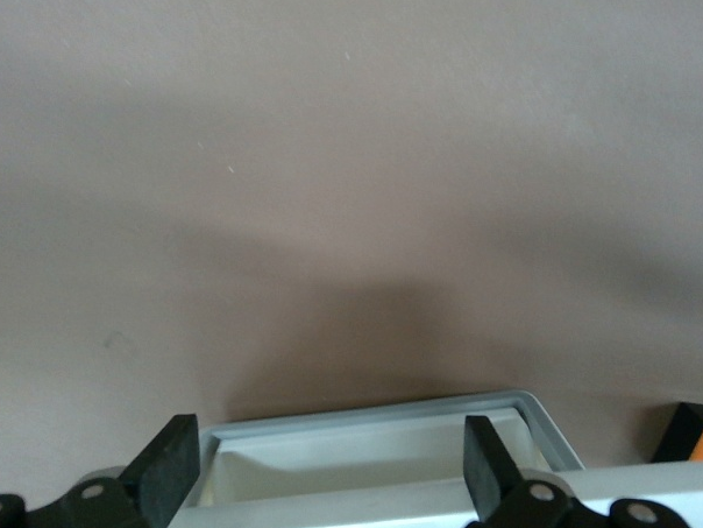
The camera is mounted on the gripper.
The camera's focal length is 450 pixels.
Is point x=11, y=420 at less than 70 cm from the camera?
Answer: yes
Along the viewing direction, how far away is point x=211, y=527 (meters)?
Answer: approx. 0.201 m
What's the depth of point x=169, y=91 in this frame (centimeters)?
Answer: approx. 30.1 cm
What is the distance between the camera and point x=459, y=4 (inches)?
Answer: approx. 11.1 in
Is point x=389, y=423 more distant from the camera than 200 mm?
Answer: yes
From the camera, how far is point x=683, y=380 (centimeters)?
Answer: approx. 37.4 cm
